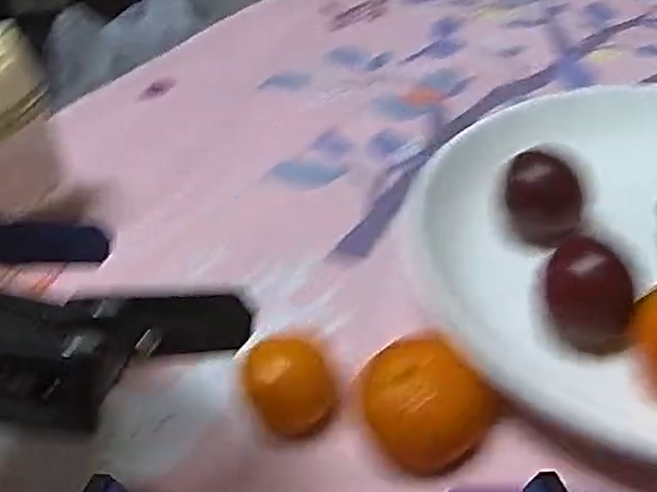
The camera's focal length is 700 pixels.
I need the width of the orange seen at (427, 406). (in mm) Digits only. 37
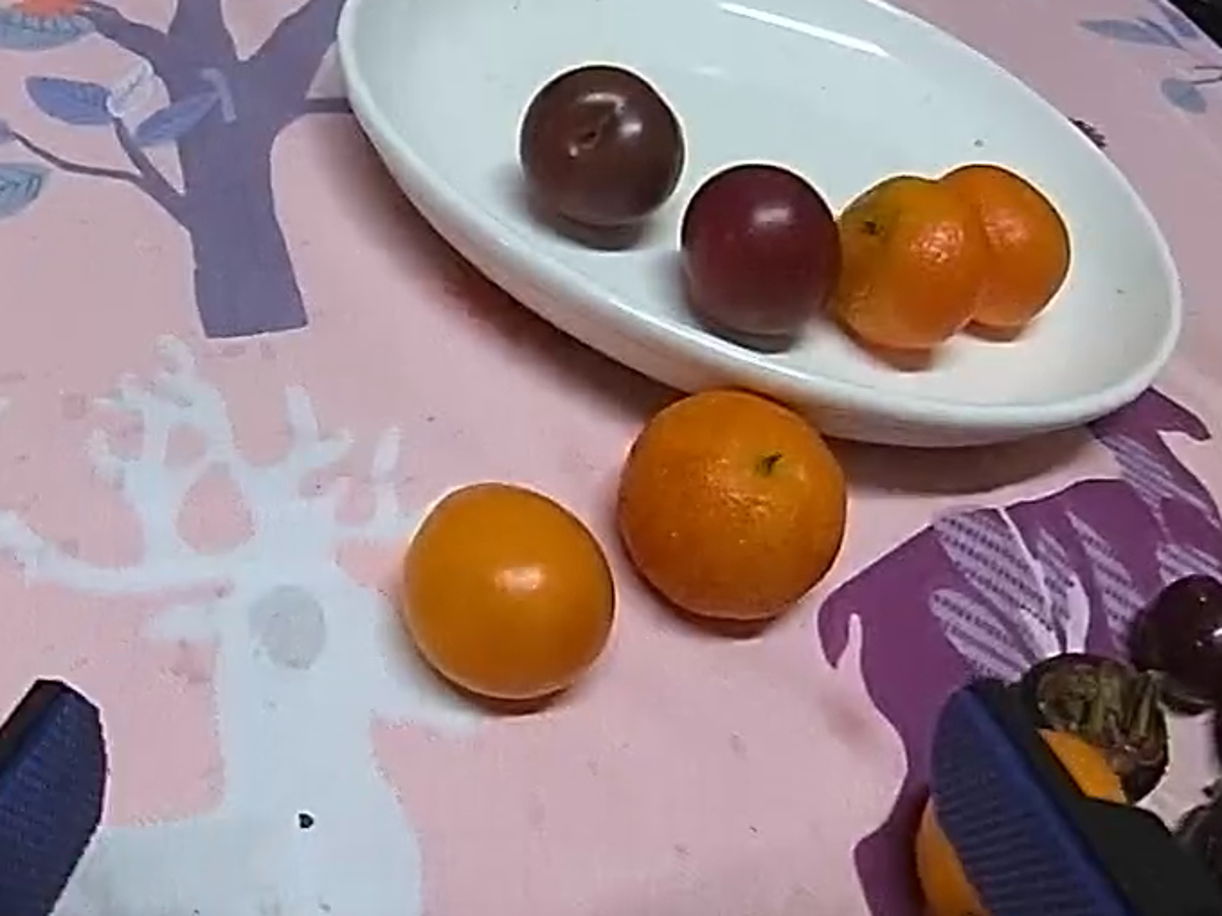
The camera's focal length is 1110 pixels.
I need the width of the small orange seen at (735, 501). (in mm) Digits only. 43
